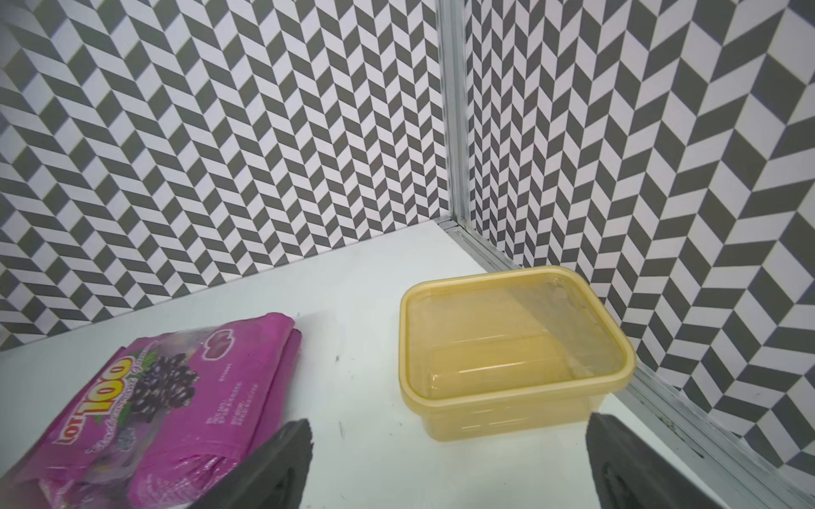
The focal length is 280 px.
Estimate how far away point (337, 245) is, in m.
0.523
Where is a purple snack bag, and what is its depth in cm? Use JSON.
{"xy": [154, 387], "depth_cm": 23.1}
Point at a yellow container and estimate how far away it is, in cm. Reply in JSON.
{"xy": [507, 334], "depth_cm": 30.5}
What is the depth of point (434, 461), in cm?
21.8
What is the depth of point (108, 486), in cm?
18.5
